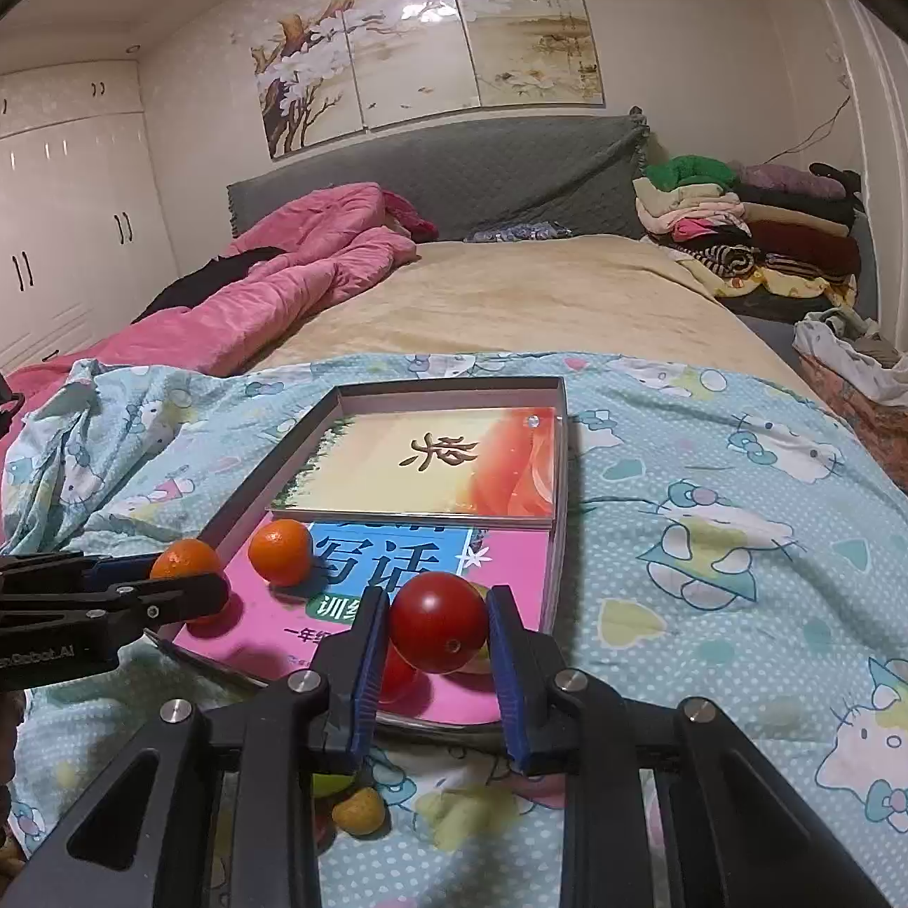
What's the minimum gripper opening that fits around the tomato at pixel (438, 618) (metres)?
0.027 m
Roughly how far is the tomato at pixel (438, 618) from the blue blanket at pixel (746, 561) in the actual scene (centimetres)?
19.3 cm
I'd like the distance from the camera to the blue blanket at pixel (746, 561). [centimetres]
19.4 cm
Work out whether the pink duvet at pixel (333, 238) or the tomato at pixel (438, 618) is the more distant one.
the pink duvet
